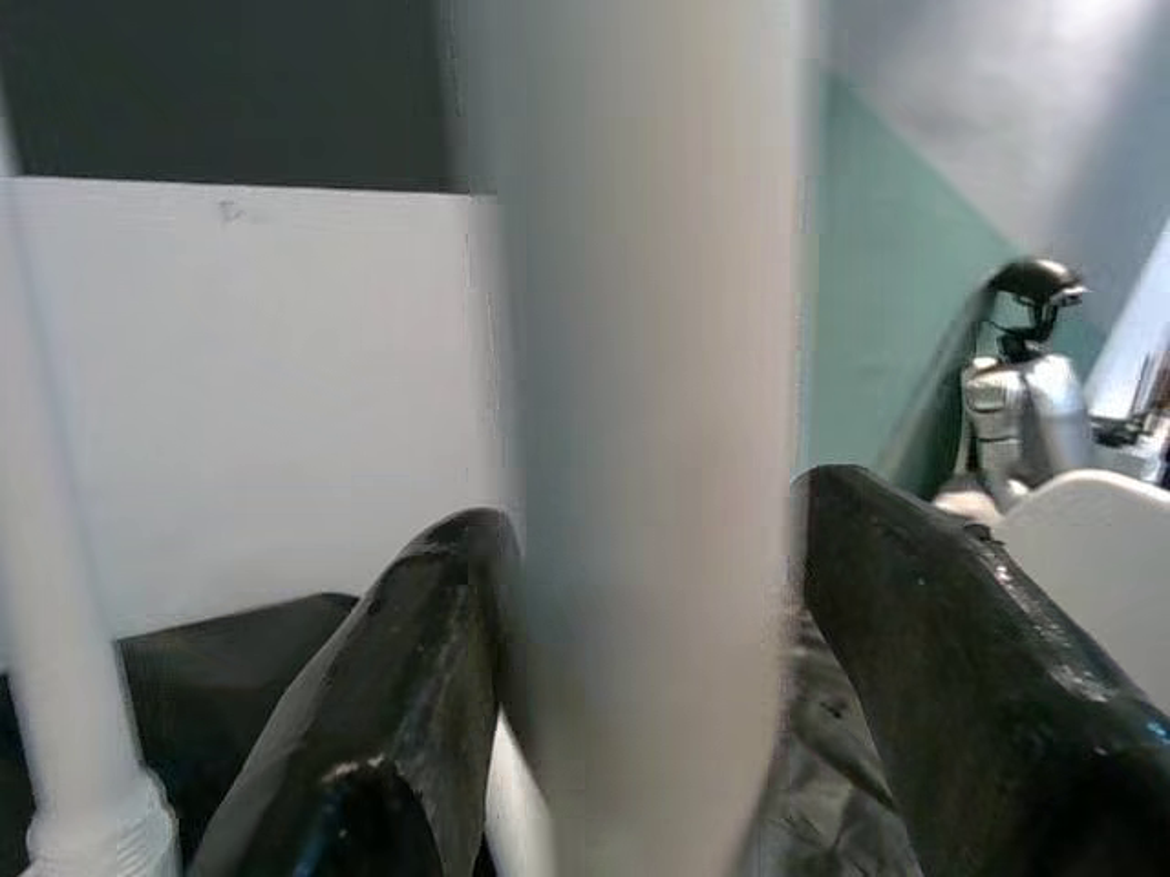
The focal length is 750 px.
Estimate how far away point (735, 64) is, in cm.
6.5
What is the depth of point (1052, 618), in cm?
6.5
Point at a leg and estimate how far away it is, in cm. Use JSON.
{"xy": [649, 455], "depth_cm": 7.0}
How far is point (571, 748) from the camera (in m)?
0.082
